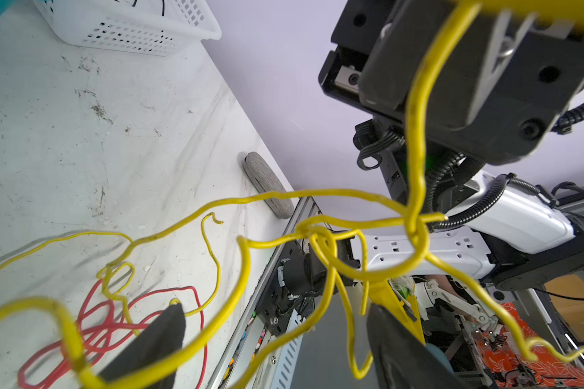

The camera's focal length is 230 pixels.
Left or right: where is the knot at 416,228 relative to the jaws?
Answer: Pretty sure it's right.
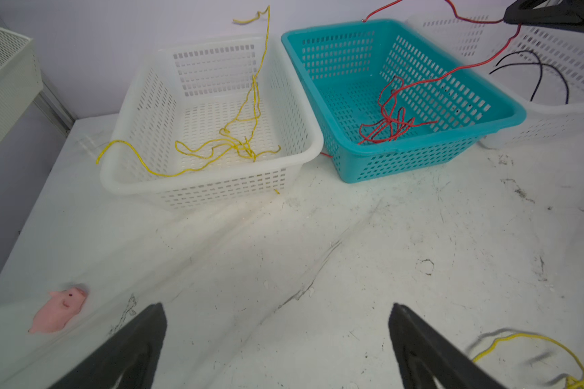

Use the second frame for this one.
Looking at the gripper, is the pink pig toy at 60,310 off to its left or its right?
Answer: From what I can see, left.
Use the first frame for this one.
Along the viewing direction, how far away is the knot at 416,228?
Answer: It's roughly 7.6 cm from the lens.
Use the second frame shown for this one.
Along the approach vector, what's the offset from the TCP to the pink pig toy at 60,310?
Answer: About 11.2 cm.
